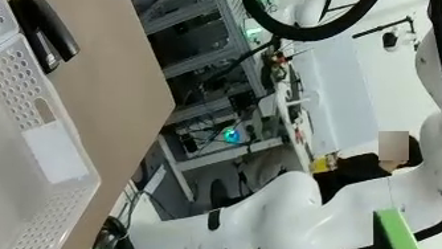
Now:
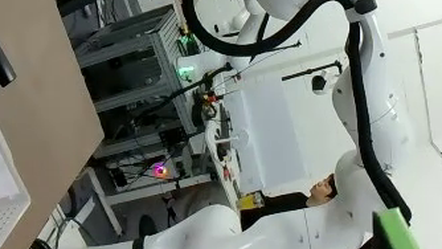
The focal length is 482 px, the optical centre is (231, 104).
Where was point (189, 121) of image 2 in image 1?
[259, 83]
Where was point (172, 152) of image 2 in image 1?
[242, 116]
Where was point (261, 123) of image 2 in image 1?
[332, 83]
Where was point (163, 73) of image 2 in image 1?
[230, 36]
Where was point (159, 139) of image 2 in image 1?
[229, 104]
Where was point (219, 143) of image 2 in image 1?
[290, 105]
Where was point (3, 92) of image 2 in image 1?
[66, 66]
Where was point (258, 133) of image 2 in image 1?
[330, 93]
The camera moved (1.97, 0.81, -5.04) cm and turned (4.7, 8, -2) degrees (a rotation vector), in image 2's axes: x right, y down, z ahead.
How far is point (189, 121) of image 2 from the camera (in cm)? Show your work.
In image 1: (259, 83)
Lens distortion: small
With the camera's turn undone = (259, 83) rotated by (-4.7, -8, 2) degrees = (192, 122)
Shift in x = 192 - 189 = 3 px, too small to triangulate
Depth by eye ≈ 260.0 cm
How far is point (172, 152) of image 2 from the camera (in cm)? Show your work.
In image 1: (242, 116)
Lens distortion: small
With the camera's turn undone = (242, 116) rotated by (-4.7, -8, 2) degrees = (173, 155)
Shift in y = 155 - 152 = 3 px, too small to triangulate
Depth by eye ≈ 279.0 cm
